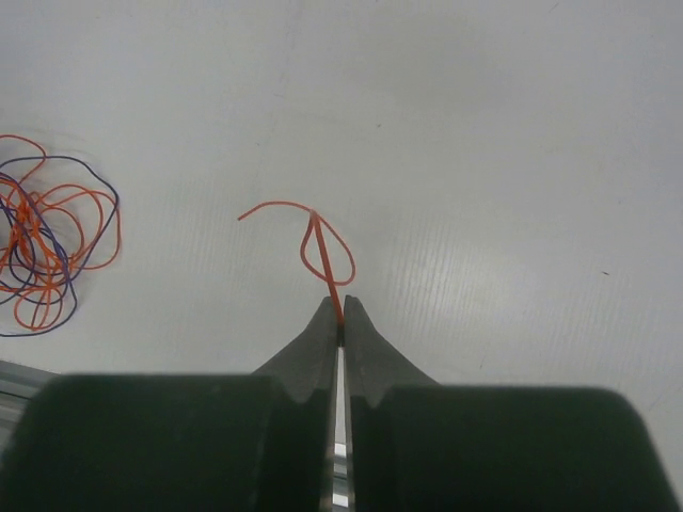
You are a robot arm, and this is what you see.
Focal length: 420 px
In this picture, how far from the camera is the spot at [556, 239]? (in cm) Number only. Answer: 34.1
Less than 16 cm between the lens and the spot at [211, 44]? Answer: nope
In this picture, how far from the camera is the spot at [62, 173]? (in cm) Number only. Answer: 35.6
